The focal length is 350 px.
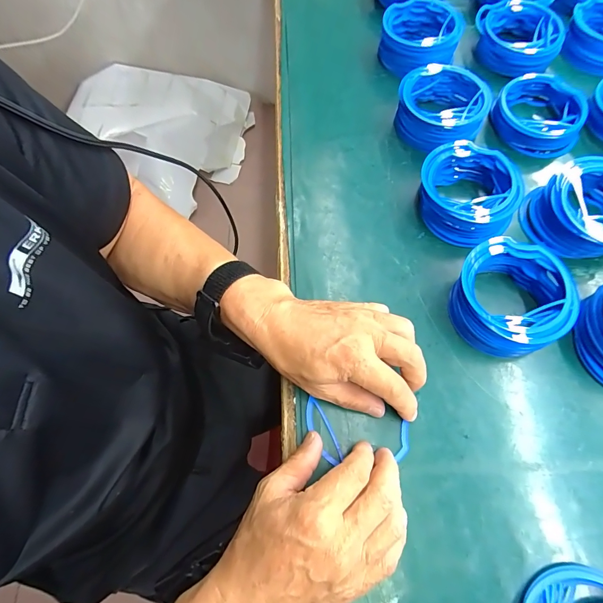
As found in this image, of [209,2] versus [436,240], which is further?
[209,2]

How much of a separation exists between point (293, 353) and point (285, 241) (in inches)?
5.96

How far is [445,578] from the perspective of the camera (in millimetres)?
248

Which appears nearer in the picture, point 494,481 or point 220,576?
point 220,576

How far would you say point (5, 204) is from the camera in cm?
20.3

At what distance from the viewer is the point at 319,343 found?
268 millimetres

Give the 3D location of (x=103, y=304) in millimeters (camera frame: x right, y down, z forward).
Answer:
(-151, 4, 274)

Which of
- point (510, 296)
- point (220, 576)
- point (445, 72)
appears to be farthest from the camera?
point (445, 72)

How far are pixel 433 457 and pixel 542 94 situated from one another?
0.456 meters

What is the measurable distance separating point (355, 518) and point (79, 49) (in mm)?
1679

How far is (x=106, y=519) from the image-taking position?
1.196 feet

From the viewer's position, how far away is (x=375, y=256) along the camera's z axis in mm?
365

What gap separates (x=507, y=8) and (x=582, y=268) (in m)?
0.367

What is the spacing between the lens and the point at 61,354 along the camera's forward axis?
0.770 ft

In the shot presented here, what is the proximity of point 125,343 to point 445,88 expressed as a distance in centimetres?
45.4

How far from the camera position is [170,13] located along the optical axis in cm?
131.5

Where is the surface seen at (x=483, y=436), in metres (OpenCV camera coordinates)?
(0.156, 0.117, 0.289)

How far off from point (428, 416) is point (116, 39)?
1636mm

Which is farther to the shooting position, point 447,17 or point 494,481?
point 447,17

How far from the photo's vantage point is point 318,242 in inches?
14.78

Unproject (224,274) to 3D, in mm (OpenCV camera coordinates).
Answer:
(-65, -22, 308)

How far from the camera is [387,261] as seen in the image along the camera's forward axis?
0.363m

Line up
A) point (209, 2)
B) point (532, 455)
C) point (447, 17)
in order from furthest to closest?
point (209, 2), point (447, 17), point (532, 455)
